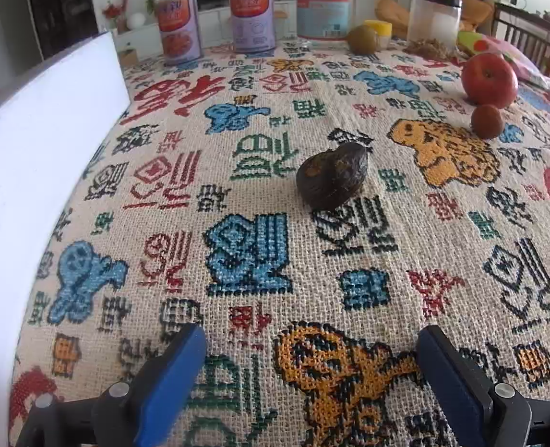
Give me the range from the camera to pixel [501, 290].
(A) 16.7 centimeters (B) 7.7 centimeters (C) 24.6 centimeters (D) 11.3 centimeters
D
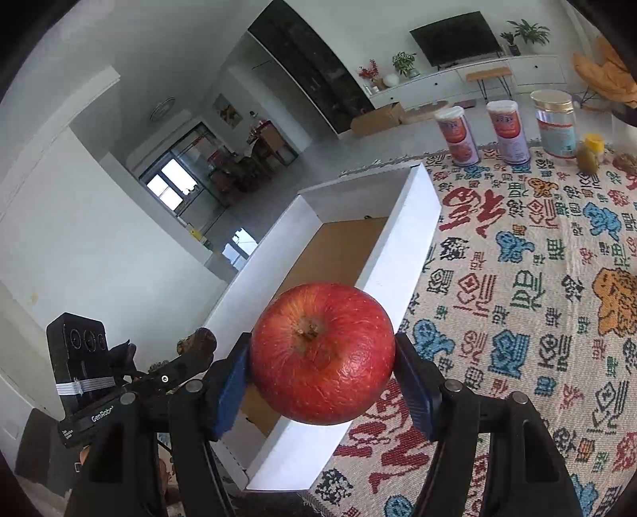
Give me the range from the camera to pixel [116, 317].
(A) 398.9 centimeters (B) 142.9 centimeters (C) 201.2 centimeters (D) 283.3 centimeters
B
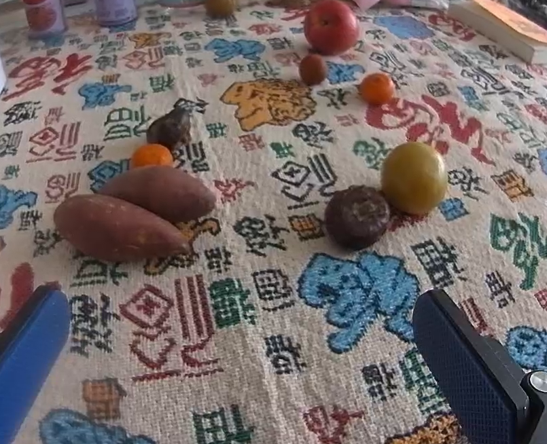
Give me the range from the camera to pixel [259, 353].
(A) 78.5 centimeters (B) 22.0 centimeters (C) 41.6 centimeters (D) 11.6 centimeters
B
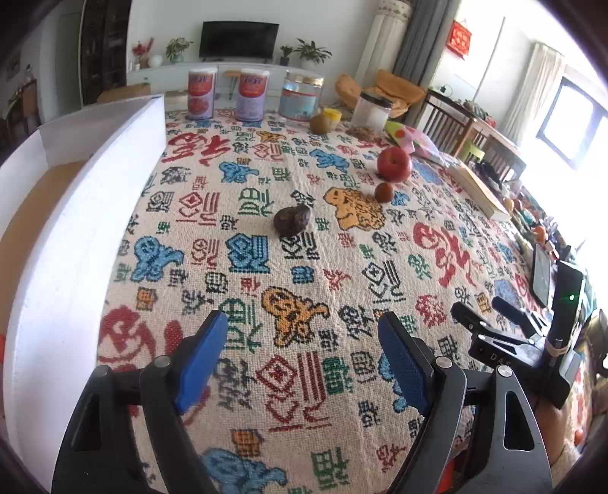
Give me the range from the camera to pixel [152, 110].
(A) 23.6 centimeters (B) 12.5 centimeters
A
